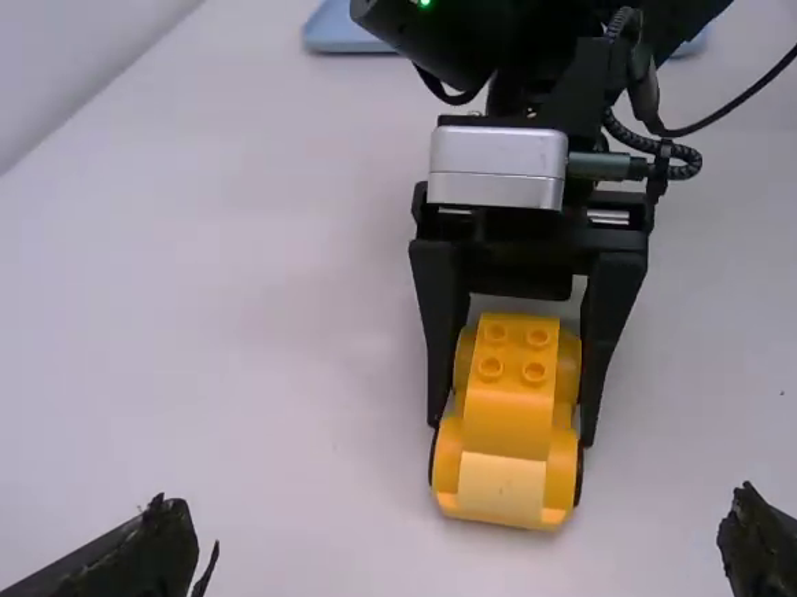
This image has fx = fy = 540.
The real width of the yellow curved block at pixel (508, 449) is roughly 49 mm.
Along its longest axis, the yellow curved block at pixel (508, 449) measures 83 mm.
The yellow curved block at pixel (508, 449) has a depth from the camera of 204 mm.
